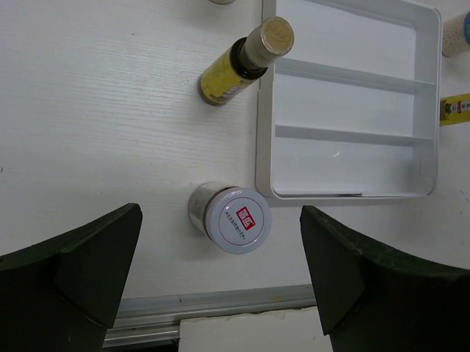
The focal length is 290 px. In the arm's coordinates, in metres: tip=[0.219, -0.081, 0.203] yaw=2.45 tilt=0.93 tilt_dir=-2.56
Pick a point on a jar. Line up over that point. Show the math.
Jar: at (232, 214)
Spot straight below the gripper: (163, 191)
Offset right in the picture ≈ 0.046 m
Offset up in the picture ≈ -0.016 m
Picture right, in the arm's axes = (cos(yaw), sin(yaw)) = (cos(2.45), sin(2.45)) = (-0.770, 0.638)
Picture up, in the arm's axes = (-sin(yaw), cos(yaw)) = (-0.638, -0.770)
Move = offset right × picture right + offset up × picture up = 0.046 × (-0.770, 0.638) + (-0.016) × (-0.638, -0.770) = (-0.025, 0.042) m
New position = tip + move = (0.219, -0.081) + (-0.025, 0.042) = (0.194, -0.039) m
Length of the move = √((-0.025)² + 0.042²) = 0.049 m
Lined up before moving (within 0.02 m)? 0.049 ≥ 0.02, so no
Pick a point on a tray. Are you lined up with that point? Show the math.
Tray: at (348, 105)
Spot straight below the gripper: (163, 191)
Offset right in the picture ≈ 0.255 m
Offset up in the picture ≈ 0.117 m
Picture right, in the arm's axes = (cos(yaw), sin(yaw)) = (cos(2.45), sin(2.45)) = (-0.770, 0.638)
Picture up, in the arm's axes = (-sin(yaw), cos(yaw)) = (-0.638, -0.770)
Move = offset right × picture right + offset up × picture up = 0.255 × (-0.770, 0.638) + 0.117 × (-0.638, -0.770) = (-0.271, 0.073) m
New position = tip + move = (0.219, -0.081) + (-0.271, 0.073) = (-0.052, -0.008) m
Length of the move = √((-0.271)² + 0.073²) = 0.281 m
Lined up (within 0.02 m)? 0.281 ≥ 0.02, so no
